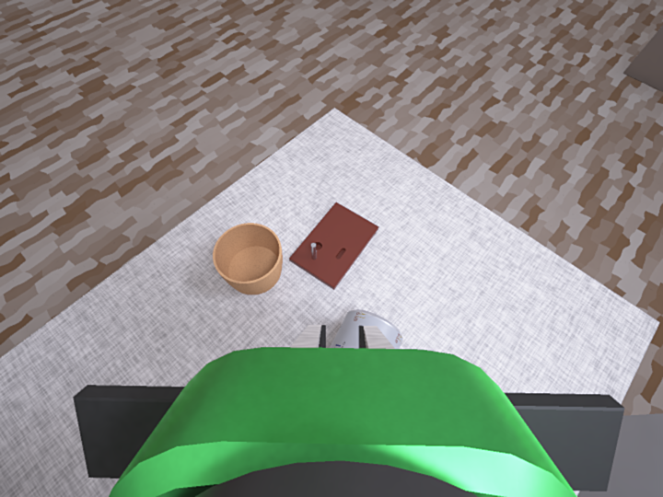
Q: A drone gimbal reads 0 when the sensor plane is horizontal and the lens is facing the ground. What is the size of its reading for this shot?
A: 28 deg
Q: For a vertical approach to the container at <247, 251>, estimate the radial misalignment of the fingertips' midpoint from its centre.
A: 17.8 centimetres
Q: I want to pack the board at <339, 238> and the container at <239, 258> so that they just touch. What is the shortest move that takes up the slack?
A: 1.0 centimetres
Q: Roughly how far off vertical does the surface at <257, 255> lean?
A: 90 deg
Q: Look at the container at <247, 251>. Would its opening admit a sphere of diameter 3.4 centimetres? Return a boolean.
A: True
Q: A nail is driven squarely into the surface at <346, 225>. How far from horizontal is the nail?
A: 90 deg
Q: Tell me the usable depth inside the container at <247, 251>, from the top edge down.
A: 4.7 centimetres
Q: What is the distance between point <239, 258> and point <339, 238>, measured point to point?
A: 13.0 centimetres
